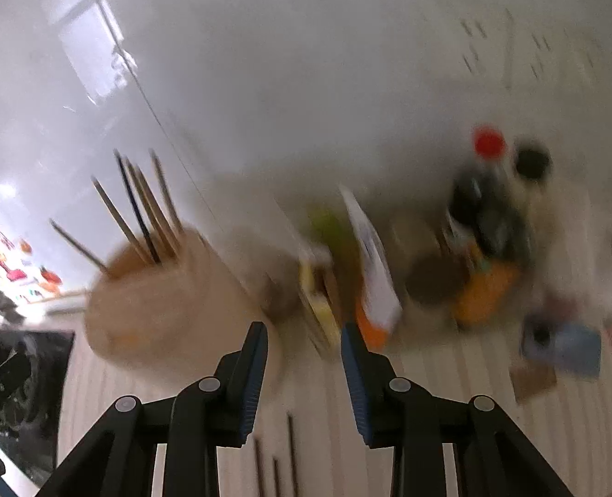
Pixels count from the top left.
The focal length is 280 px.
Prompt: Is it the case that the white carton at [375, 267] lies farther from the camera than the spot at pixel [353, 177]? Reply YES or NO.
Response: NO.

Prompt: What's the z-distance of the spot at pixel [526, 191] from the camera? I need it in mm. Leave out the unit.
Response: 173

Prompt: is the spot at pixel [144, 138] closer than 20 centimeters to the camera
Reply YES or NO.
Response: NO.

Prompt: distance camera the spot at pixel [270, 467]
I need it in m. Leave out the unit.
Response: 0.286

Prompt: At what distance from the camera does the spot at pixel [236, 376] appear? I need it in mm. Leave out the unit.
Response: 80

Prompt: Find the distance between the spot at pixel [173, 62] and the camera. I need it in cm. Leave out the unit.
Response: 19.6

